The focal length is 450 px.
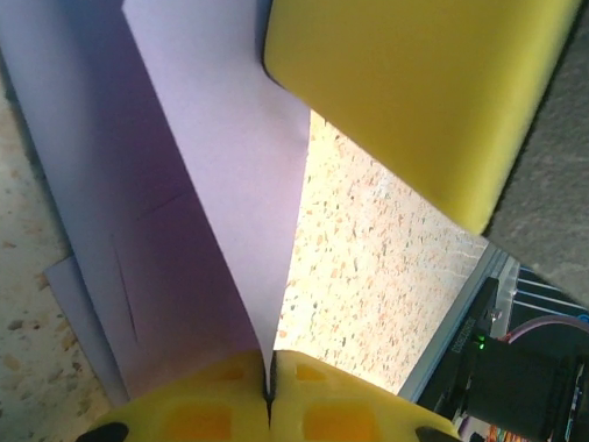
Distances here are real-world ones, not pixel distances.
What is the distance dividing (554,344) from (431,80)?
1.227 ft

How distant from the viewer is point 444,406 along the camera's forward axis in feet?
1.084

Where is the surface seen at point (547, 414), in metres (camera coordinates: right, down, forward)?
(0.170, 0.130, 0.317)

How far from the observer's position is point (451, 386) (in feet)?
1.095

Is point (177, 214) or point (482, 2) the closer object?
point (482, 2)

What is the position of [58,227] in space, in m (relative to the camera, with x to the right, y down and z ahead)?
(-0.036, 0.001, 0.067)

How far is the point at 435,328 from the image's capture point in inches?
11.78

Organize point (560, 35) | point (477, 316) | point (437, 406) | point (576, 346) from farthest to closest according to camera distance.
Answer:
point (477, 316), point (576, 346), point (437, 406), point (560, 35)

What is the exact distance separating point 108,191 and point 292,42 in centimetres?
3.5

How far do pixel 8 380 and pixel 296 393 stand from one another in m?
0.044

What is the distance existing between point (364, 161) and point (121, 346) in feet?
0.337

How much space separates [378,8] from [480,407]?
0.351 meters

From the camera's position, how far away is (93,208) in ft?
0.219

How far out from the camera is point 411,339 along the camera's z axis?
25.4 cm

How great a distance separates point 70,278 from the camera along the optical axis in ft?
0.231

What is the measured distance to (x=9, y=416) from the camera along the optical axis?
66mm

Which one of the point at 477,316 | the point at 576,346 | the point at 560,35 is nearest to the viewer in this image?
the point at 560,35

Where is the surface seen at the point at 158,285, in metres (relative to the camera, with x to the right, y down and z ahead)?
(-0.024, 0.011, 0.079)

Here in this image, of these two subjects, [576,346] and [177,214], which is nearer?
[177,214]

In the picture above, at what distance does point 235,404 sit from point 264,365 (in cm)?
1.3

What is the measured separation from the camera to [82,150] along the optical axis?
6.2 centimetres

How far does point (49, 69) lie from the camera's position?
55 mm

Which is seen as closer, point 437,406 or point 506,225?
point 506,225
